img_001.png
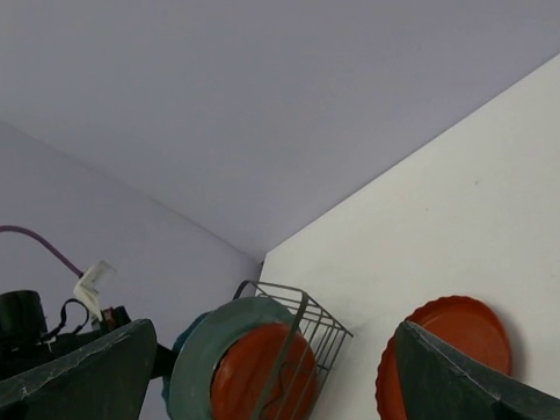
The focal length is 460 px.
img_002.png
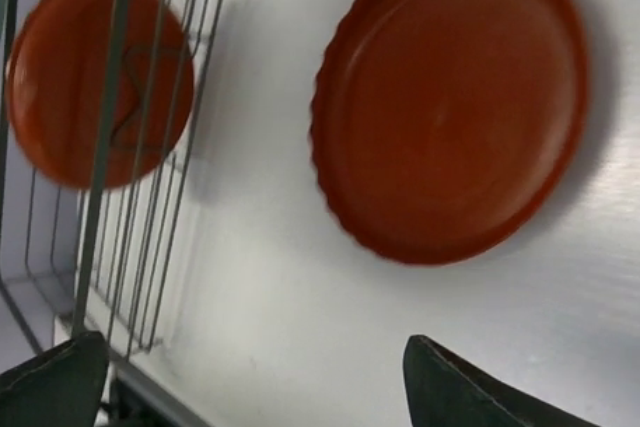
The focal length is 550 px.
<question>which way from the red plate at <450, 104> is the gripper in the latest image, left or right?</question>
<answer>left</answer>
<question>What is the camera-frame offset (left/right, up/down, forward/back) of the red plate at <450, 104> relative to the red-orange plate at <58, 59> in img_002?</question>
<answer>24.3 cm right, 5.0 cm down, 6.1 cm back</answer>
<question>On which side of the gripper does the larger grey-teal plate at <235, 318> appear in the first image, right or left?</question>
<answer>left</answer>
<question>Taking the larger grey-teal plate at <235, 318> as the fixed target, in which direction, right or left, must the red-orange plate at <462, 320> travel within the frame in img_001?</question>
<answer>left</answer>
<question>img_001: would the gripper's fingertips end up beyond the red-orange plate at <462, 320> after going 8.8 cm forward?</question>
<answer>no</answer>
